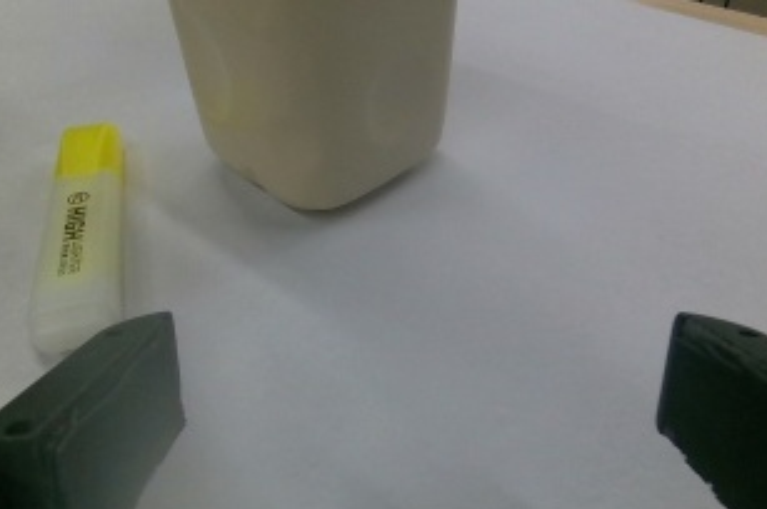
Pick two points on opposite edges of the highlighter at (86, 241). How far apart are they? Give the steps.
Physical size ≈ 2.6 cm
Endpoints: (41, 239), (121, 244)
Apparent size = √((121 − 41)² + (244 − 239)²) = 80 px
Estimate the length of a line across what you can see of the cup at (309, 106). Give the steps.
Physical size ≈ 9.4 cm
Endpoints: (196, 106), (445, 106)
Apparent size = 445 − 196 = 249 px
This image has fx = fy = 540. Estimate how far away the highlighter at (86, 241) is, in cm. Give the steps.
Depth = focal length × physical size / apparent size = 540 × 2.6 / 80 = 17.6 cm
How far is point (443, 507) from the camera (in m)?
0.129
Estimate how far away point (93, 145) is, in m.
0.217
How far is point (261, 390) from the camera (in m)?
0.153
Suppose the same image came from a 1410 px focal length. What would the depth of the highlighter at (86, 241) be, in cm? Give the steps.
Depth = focal length × physical size / apparent size = 1410 × 2.6 / 80 = 45.8 cm
